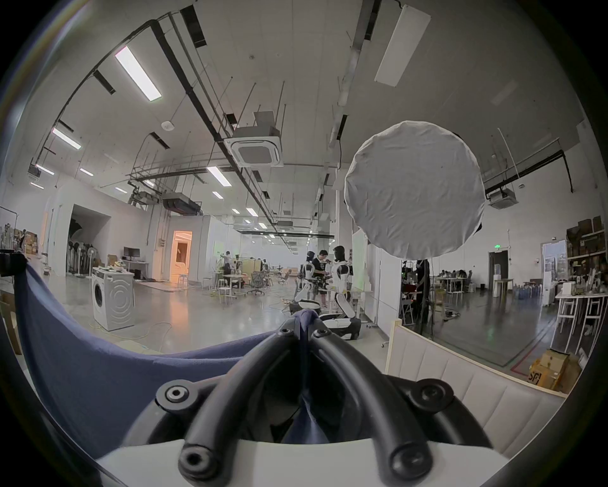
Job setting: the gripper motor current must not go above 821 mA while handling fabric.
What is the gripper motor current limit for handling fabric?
821 mA
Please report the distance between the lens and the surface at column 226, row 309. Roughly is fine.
4.1 m
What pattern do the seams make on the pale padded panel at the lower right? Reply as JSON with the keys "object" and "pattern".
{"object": "pale padded panel", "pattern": "parallel lines dividing it into strips"}
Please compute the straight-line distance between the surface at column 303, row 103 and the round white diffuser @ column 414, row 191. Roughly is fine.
4.5 m
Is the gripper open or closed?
The gripper looks closed, with its finger tips together on blue fabric.
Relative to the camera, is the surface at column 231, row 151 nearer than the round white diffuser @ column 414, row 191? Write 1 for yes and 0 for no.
0
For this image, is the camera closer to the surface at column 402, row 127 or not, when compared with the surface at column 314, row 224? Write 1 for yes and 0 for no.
1
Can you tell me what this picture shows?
It is a wide fisheye view of a large, bright indoor workspace, with a dark gripper and blue fabric in front, a white front-loading washing machine on the left and a big round pale diffuser on the right.
